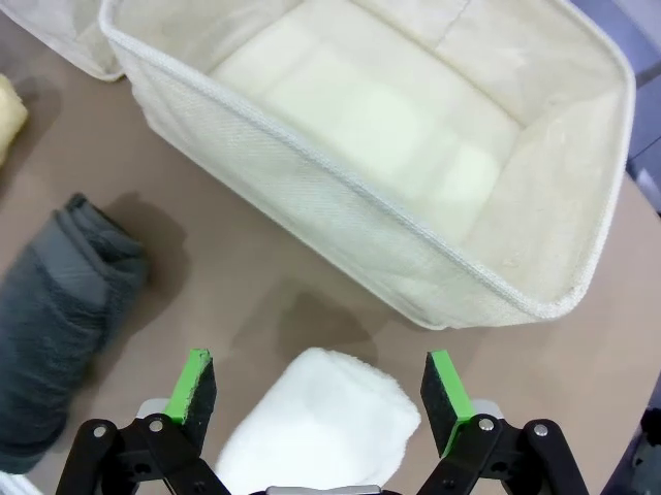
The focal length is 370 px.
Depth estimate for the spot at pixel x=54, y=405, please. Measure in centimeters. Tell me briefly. The camera sees the spot at pixel x=54, y=405 at a depth of 17.6cm.
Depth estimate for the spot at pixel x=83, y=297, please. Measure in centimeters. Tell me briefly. The camera sees the spot at pixel x=83, y=297 at a depth of 16.9cm.
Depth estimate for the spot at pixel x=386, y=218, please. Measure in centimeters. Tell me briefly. The camera sees the spot at pixel x=386, y=218 at a depth of 15.0cm.
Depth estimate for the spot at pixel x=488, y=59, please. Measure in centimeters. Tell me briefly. The camera sees the spot at pixel x=488, y=59 at a depth of 26.7cm.
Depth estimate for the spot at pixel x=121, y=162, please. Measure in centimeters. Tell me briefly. The camera sees the spot at pixel x=121, y=162 at a depth of 24.2cm.
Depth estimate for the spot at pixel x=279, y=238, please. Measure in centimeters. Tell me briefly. The camera sees the spot at pixel x=279, y=238 at a depth of 25.2cm.
